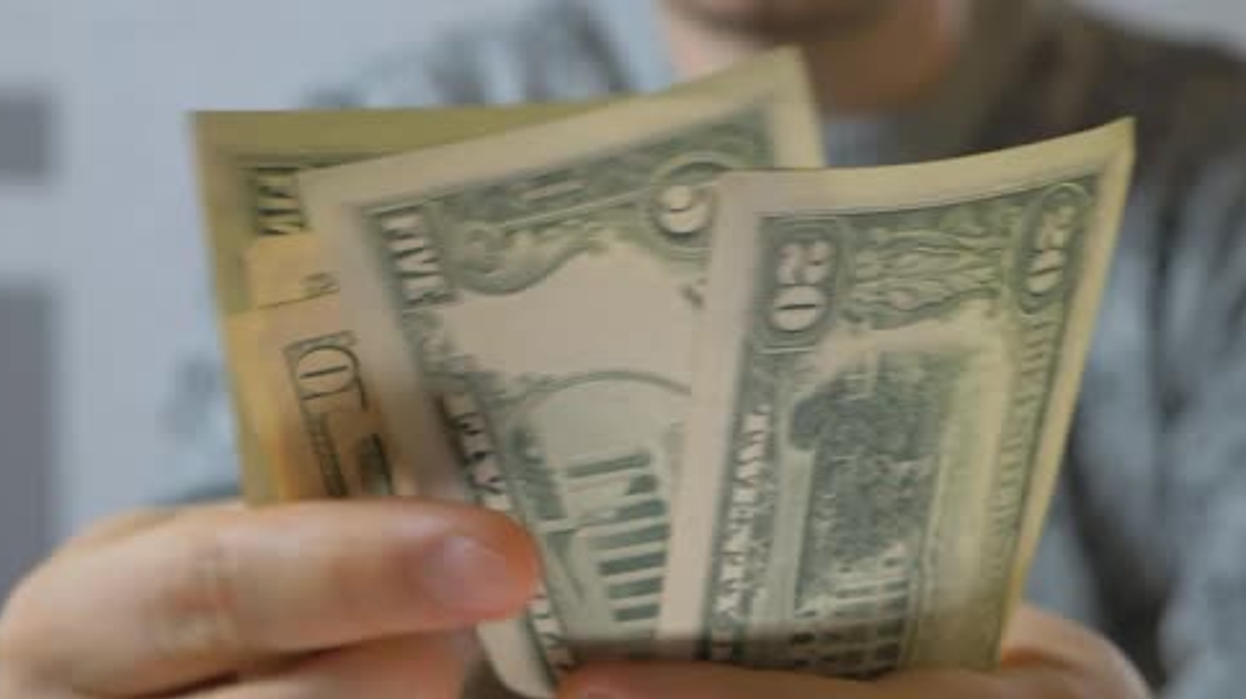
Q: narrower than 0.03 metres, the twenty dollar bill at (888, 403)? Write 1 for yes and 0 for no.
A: 0
